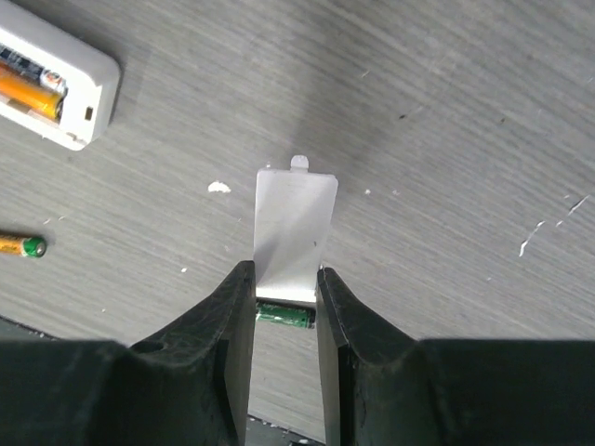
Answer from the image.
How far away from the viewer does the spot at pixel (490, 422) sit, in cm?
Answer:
3.0cm
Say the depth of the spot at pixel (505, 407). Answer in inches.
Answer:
1.2in
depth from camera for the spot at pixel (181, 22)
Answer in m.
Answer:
0.144m
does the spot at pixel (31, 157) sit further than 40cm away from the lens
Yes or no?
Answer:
no
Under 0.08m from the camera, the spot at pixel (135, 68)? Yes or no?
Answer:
no
